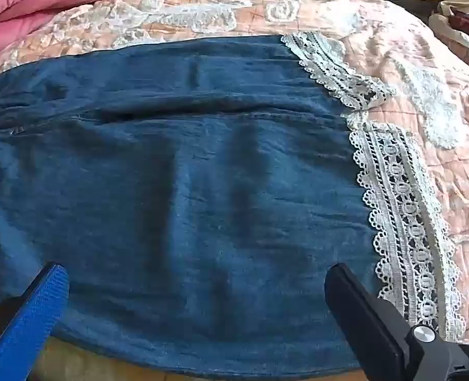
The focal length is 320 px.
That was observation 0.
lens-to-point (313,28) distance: 469 millimetres
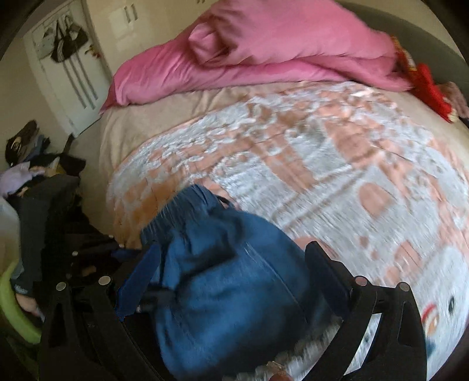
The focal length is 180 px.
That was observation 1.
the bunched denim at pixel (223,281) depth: 128 millimetres
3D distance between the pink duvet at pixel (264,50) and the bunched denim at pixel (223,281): 389 millimetres
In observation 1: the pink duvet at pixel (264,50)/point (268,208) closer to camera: point (268,208)
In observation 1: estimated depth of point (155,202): 235 millimetres
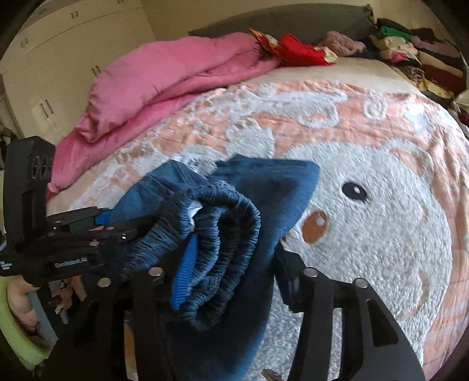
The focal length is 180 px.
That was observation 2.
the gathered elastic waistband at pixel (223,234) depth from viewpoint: 110 millimetres
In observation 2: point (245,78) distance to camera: 653 millimetres
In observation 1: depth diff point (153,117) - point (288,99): 62 millimetres
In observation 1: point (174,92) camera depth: 434 millimetres
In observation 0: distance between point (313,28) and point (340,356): 482 millimetres
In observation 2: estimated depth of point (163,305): 55 millimetres
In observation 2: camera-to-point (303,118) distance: 275 millimetres
